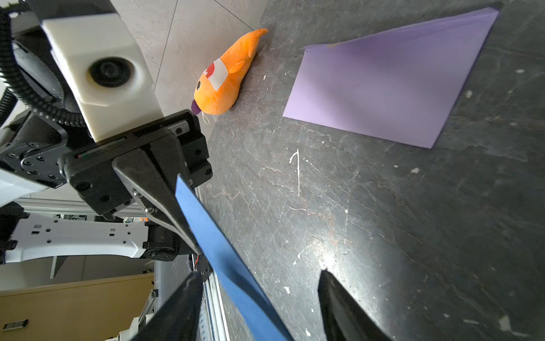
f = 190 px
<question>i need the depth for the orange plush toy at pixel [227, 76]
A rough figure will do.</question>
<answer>Close to 44 centimeters.</answer>
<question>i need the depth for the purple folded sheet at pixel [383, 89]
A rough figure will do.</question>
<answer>Close to 21 centimeters.</answer>
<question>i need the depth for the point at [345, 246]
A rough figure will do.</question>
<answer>Close to 22 centimeters.</answer>
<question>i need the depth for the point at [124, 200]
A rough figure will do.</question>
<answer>Close to 15 centimeters.</answer>
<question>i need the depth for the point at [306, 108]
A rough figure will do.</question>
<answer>Close to 30 centimeters.</answer>
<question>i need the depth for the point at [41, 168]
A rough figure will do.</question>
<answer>Close to 19 centimeters.</answer>
